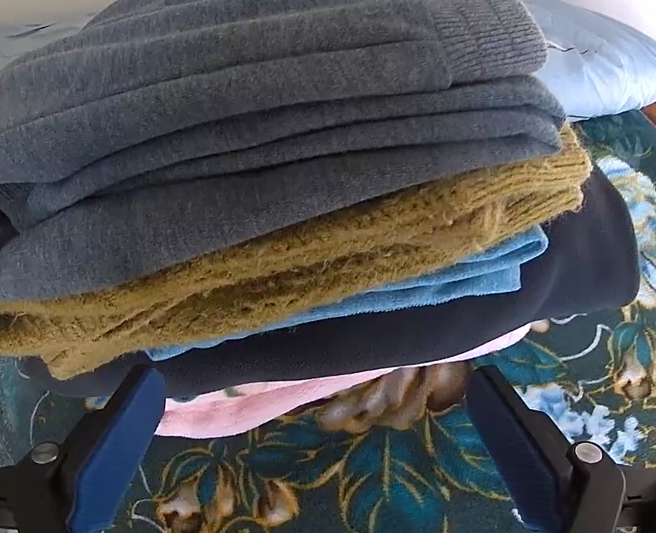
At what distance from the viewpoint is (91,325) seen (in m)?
0.141

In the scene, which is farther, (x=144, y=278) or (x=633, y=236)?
(x=633, y=236)

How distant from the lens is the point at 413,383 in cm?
27.8

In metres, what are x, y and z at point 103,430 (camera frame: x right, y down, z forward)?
(-0.048, 0.036, 0.072)

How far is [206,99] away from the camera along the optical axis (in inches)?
3.97

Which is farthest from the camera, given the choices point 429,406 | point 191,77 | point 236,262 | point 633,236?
point 429,406

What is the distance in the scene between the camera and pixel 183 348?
0.551ft

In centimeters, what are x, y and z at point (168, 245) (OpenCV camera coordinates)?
(-4.8, -0.6, 11.5)

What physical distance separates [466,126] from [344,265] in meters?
0.067

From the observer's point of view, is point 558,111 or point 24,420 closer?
point 558,111

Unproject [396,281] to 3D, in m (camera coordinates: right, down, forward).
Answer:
(0.028, 0.006, 0.161)

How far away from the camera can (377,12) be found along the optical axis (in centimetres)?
10.3

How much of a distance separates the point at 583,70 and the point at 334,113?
16.84 inches

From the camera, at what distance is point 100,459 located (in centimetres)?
6.6

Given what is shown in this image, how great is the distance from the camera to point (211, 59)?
3.93 inches

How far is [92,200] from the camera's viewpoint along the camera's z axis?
0.117 meters

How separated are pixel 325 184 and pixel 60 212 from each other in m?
0.090

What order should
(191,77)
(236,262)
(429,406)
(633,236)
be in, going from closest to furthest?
(191,77)
(236,262)
(633,236)
(429,406)

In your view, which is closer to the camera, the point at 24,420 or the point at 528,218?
the point at 528,218

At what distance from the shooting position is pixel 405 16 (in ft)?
0.341

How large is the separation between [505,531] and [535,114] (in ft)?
0.794

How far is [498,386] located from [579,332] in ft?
0.793

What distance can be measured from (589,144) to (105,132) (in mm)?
480
